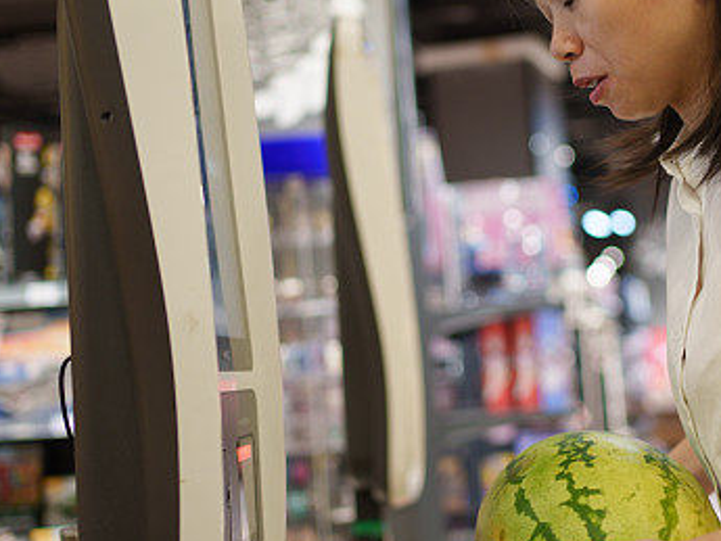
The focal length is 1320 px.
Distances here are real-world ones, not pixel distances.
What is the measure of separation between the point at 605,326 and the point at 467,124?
318cm

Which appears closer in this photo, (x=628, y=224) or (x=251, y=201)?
(x=251, y=201)

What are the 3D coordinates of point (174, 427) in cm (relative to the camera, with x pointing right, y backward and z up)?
(-15, -112, -13)

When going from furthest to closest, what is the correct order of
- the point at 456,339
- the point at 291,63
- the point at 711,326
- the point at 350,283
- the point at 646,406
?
the point at 646,406, the point at 456,339, the point at 291,63, the point at 350,283, the point at 711,326

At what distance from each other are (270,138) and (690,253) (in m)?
4.47

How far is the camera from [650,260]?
105 ft

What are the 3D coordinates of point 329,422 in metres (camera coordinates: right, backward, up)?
(-0.13, -5.84, -0.67)

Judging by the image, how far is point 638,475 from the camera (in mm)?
1320

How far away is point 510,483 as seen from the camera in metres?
1.38

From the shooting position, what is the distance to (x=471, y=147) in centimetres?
1449

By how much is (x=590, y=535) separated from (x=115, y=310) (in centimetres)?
49

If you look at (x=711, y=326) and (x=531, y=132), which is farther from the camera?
(x=531, y=132)

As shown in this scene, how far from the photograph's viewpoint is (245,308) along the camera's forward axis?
144 centimetres

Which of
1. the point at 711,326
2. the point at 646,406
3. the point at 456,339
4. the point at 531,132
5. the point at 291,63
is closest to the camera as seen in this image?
the point at 711,326

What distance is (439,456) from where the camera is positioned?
22.2 ft

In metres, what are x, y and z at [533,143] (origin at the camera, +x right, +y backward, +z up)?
(1.93, -14.54, 1.42)

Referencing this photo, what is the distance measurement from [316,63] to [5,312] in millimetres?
1827

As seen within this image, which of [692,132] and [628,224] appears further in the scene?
[628,224]

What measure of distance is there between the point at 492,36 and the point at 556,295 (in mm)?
6516

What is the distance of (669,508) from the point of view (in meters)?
1.29

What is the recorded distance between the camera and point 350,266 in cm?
320

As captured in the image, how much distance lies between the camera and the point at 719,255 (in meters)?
1.32

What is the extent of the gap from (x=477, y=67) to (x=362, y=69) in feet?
37.0
